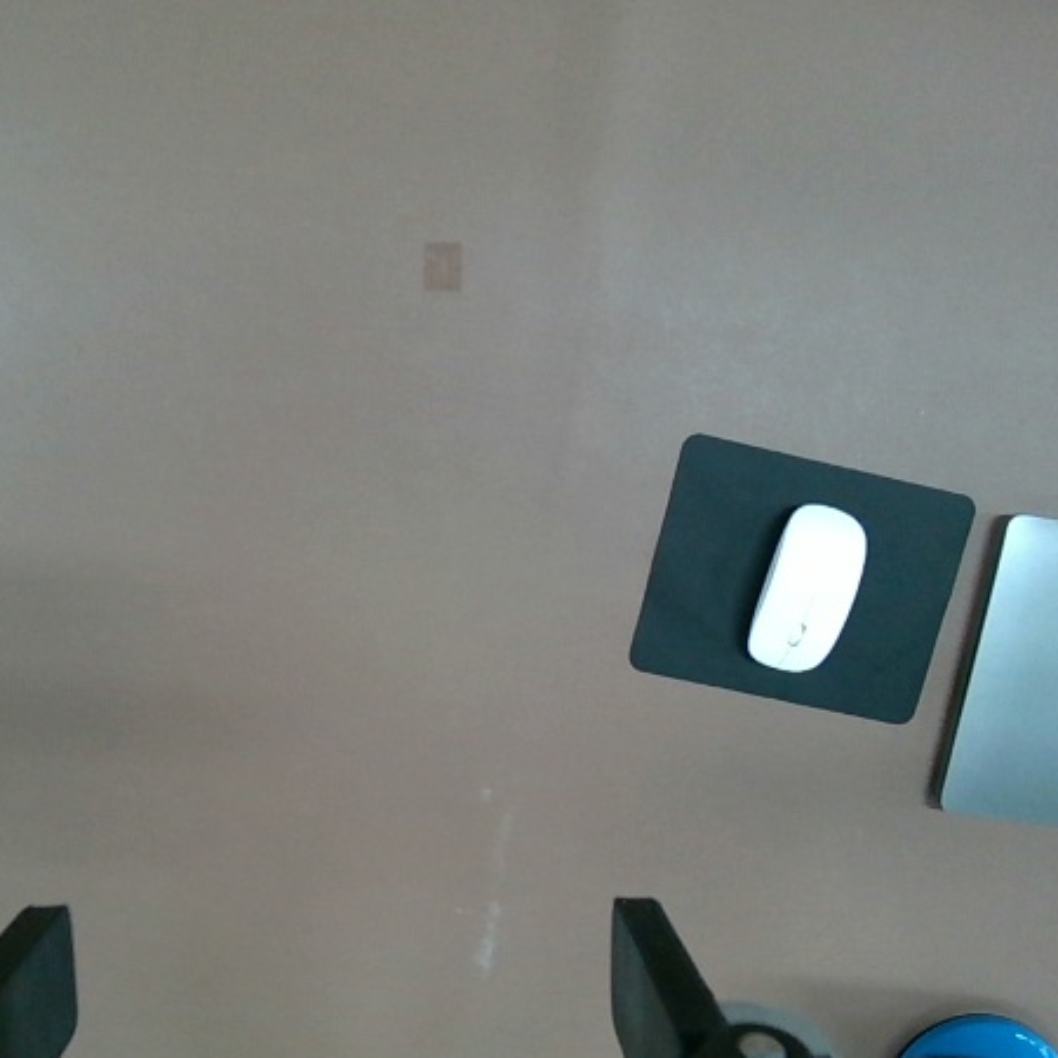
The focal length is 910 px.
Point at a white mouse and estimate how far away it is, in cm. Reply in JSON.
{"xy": [805, 591], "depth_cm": 59.3}
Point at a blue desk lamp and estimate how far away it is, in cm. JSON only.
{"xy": [1019, 1045], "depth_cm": 65.4}
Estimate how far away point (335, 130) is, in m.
0.561
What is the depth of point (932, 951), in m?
0.657
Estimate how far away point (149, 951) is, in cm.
63.6
